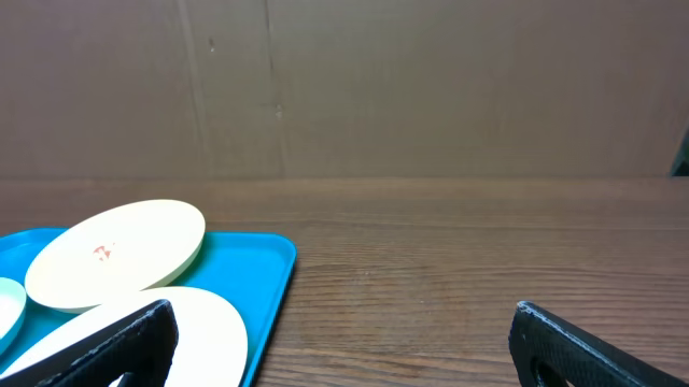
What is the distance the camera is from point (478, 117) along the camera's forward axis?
56.7 centimetres

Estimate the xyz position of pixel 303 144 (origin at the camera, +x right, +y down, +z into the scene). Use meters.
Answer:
(-0.068, -0.084, 0.617)

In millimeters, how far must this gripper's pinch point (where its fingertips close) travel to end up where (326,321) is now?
249

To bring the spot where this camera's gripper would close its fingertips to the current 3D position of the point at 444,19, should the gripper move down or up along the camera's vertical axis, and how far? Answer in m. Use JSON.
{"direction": "up", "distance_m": 0.290}

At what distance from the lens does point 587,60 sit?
515 mm

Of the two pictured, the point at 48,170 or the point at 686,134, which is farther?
the point at 48,170

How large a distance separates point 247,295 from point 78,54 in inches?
21.37

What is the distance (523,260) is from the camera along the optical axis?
0.395 meters

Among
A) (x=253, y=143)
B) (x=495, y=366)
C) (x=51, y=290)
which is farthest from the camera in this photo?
(x=253, y=143)

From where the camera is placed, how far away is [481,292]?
35.2cm

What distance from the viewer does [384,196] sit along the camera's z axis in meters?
0.554

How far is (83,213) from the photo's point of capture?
21.56 inches

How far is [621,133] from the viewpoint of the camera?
1.818 feet

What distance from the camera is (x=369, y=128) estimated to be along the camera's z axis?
0.593 metres

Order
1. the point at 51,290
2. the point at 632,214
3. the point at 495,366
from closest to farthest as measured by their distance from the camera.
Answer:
the point at 495,366, the point at 51,290, the point at 632,214

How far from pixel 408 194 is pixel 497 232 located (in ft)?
0.500

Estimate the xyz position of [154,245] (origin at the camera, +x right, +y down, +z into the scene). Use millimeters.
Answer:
(-233, 67, 433)

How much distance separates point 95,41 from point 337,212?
1.636ft

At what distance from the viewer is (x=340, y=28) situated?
20.97 inches

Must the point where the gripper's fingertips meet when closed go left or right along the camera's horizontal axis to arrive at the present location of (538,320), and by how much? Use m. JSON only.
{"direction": "right", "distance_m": 0.047}

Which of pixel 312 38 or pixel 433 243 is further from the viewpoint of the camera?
pixel 312 38

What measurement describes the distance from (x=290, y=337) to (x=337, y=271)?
9.9 centimetres

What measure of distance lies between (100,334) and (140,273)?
1.215 ft

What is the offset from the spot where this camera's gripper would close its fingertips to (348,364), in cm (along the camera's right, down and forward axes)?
(0.6, 10.7, 19.1)

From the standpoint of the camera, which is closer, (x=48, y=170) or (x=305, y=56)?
(x=305, y=56)

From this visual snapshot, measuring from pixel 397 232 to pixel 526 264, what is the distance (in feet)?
0.504

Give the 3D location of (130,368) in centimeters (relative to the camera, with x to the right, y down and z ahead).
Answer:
(-4.7, 3.9, 7.6)
